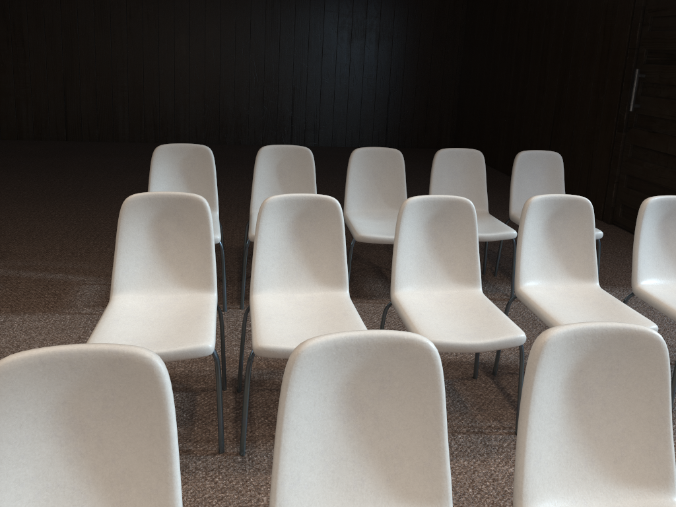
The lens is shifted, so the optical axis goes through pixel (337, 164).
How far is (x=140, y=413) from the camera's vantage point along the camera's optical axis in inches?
48.7

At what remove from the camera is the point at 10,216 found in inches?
190

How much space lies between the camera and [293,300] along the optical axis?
249 centimetres

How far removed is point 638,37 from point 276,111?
506cm

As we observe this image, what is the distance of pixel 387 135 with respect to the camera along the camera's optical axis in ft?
29.8

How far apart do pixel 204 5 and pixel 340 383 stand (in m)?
7.65

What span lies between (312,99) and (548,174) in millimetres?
5160

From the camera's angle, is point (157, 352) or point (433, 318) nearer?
point (157, 352)

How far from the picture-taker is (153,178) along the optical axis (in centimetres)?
352

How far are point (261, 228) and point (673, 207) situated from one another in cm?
203

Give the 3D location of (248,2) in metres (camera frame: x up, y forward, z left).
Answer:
(2.32, 8.32, 1.29)

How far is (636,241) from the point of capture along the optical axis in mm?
2823

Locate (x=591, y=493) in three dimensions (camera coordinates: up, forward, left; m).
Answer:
(-0.82, 1.44, -0.63)

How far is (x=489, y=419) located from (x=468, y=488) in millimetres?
444

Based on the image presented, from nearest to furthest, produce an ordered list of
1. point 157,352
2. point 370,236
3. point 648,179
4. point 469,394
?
point 157,352 → point 469,394 → point 370,236 → point 648,179

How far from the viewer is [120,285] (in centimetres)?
240

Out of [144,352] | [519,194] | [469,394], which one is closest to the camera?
[144,352]

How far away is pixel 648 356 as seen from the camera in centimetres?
145

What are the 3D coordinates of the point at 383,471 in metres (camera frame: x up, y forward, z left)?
(-0.73, 1.37, -0.11)

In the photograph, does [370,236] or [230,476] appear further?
[370,236]

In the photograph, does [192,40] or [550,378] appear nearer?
[550,378]

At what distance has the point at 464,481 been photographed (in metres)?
2.12

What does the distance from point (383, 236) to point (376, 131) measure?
5.76 meters
